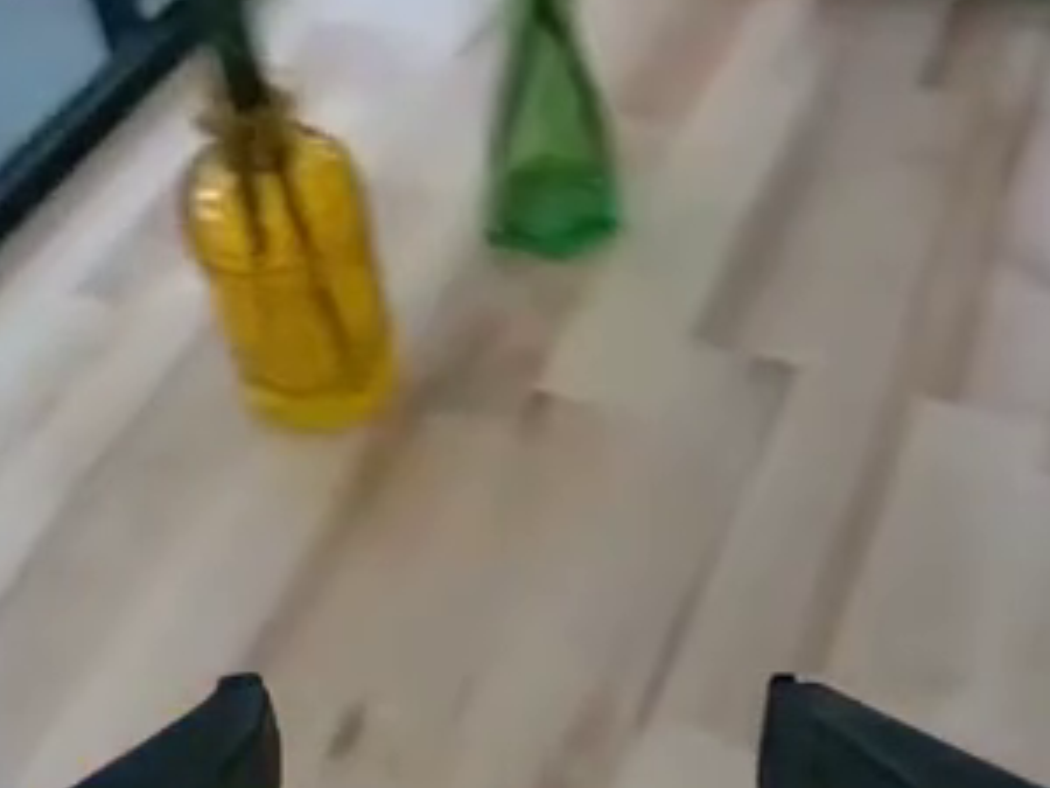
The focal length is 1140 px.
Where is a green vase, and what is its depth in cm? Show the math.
Pixel: (547, 145)
Opposite edges: (498, 99), (600, 99)
Span in pixels = 600 − 498 = 102 px
True span ≈ 4.0 cm
Distance = focal length × true span / span in pixels = 1140 × 4.0 / 102 = 44.7 cm
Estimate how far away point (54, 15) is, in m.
2.39
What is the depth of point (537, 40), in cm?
42.0
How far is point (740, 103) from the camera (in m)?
0.52
